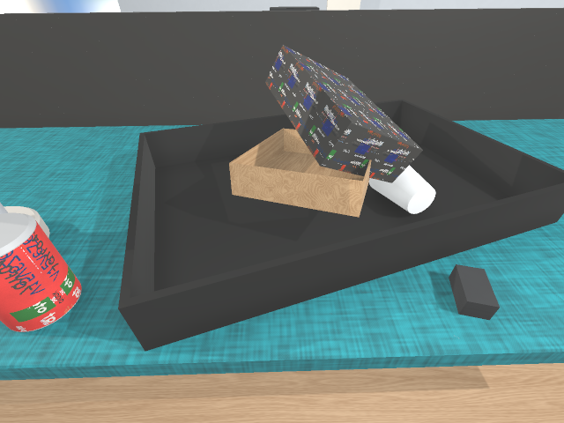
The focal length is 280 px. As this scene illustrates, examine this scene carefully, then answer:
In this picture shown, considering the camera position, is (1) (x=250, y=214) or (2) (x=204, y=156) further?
(2) (x=204, y=156)

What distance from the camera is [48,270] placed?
28.8 centimetres

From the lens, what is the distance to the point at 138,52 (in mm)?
690

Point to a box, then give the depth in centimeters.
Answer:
(338, 119), 33.2 centimeters

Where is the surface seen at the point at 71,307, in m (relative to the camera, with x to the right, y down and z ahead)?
(-0.239, 0.110, 0.321)

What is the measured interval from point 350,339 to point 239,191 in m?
0.224

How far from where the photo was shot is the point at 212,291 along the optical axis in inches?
10.49

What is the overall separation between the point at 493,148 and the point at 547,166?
0.089 m

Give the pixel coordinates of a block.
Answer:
(473, 293)

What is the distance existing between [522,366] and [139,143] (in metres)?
1.368

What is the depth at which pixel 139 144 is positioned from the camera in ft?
1.634

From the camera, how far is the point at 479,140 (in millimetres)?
519

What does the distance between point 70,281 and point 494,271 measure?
51.5cm

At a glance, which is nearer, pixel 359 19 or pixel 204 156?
pixel 204 156

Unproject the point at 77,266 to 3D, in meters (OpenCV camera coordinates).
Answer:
(-0.271, 0.073, 0.375)

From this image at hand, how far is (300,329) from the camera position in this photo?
304mm

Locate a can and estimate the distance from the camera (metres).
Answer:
(33, 276), 0.274 metres

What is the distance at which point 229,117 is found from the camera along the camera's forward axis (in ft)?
2.608

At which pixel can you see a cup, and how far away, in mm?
(407, 190), 417 mm

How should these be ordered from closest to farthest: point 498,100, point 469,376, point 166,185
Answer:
1. point 166,185
2. point 498,100
3. point 469,376

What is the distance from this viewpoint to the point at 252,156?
1.386 ft
